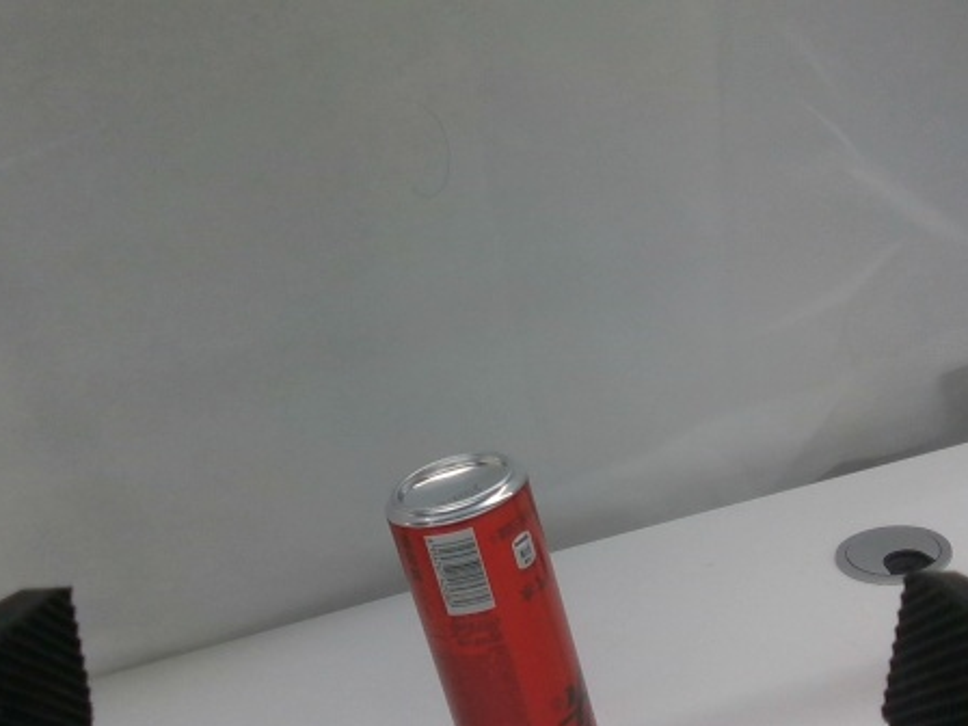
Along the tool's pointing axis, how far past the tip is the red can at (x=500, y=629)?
Roughly 0.196 m
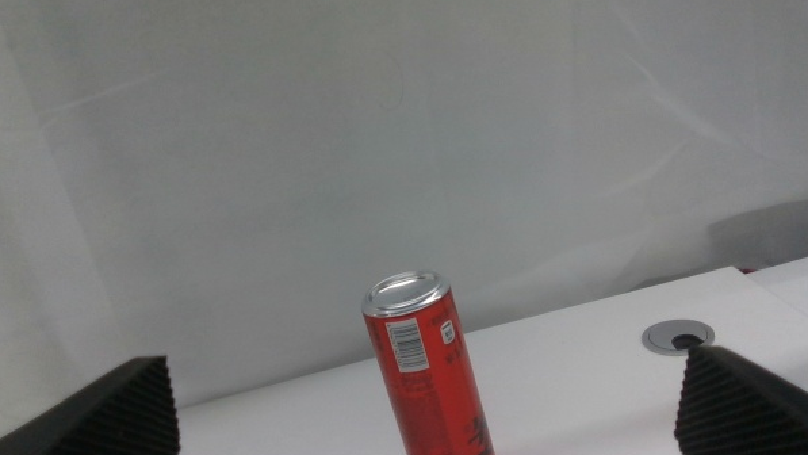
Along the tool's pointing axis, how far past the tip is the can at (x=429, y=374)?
Roughly 0.197 m
